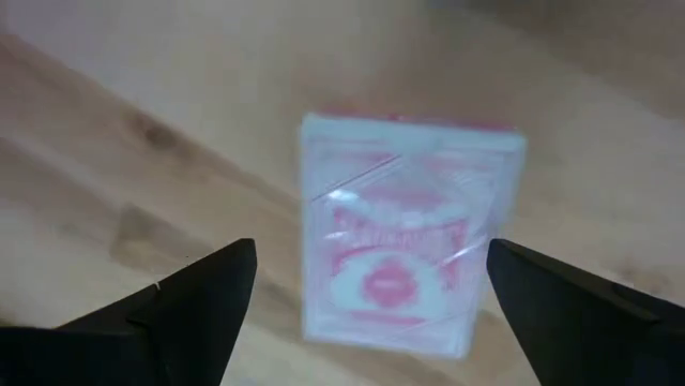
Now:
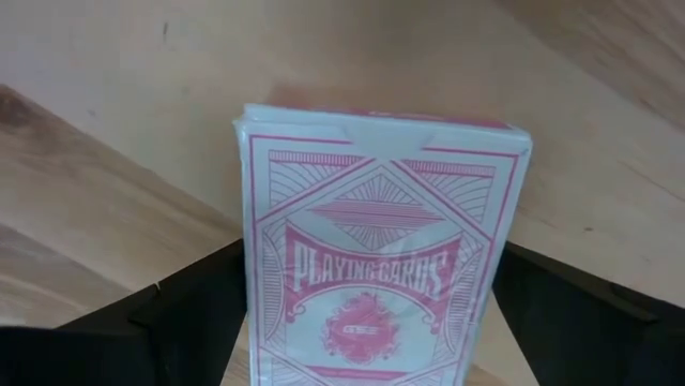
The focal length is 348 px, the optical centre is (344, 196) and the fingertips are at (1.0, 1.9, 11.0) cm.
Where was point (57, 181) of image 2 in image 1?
[192, 186]
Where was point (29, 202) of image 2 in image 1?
[173, 201]
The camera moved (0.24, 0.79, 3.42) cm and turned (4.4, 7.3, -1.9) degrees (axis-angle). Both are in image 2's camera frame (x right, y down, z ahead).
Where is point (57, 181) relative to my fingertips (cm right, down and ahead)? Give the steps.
Same point in image 1: (192, 186)
Lens distortion: small
Without the rotation = (192, 186) rotated by (-4.4, -7.3, 1.9) degrees = (136, 207)
Disparity in x = 136 - 57 = 79 px
Pixels from centre = 136 - 344 = -208 px
Depth = (focal length * move right - pixels from centre * move ahead) / disparity = (348 * 0.24 - (-208) * 3.42) / 79 = (83.52 - (-711.36)) / 79 = 794.88 / 79 = 10.1 cm
Right of the camera ≈ -8.5 cm
Down from the camera ≈ -0.4 cm
From the fingertips = (right, down, depth) - fingertips = (-8.5, -0.4, 10.1) - (1.0, 1.9, 11.0) = (-9.5, -2.3, -0.9) cm
Between the fingers? no
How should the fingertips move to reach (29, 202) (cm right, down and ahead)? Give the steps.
Same point in image 1: (173, 201)
Lens distortion: small
Without the rotation = (173, 201) rotated by (-4.4, -7.3, 1.9) degrees = (113, 222)
Disparity in x = 113 - 29 = 84 px
Pixels from centre = 113 - 344 = -231 px
Depth = (focal length * move right - pixels from centre * move ahead) / disparity = (348 * 0.24 - (-231) * 3.42) / 84 = (83.52 - (-790.02)) / 84 = 873.54 / 84 = 10.4 cm
Right of the camera ≈ -9.6 cm
Down from the camera ≈ 0.2 cm
From the fingertips = (right, down, depth) - fingertips = (-9.6, 0.2, 10.4) - (1.0, 1.9, 11.0) = (-10.6, -1.7, -0.6) cm
Between the fingers? no
